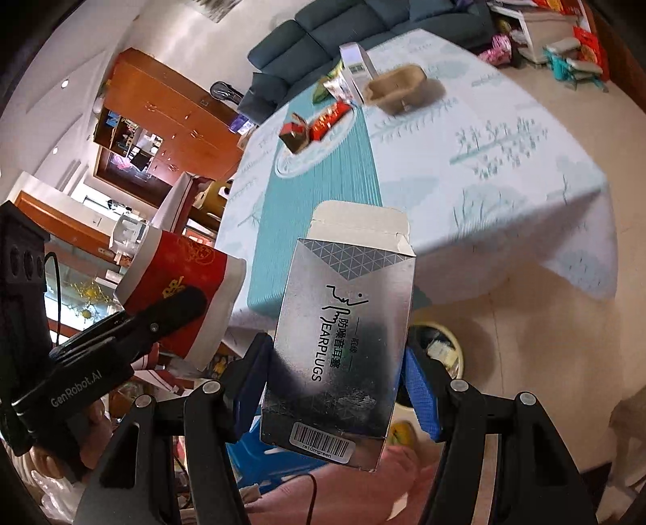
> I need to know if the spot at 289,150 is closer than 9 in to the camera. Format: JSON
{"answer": false}
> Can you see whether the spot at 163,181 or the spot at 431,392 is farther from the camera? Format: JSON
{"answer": "spot at 163,181"}
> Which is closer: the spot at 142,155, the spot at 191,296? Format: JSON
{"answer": "spot at 191,296"}
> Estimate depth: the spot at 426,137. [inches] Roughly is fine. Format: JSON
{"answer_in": 10}
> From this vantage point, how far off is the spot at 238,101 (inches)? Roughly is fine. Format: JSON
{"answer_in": 84}
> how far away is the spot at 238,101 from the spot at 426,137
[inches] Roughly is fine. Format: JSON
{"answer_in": 112}
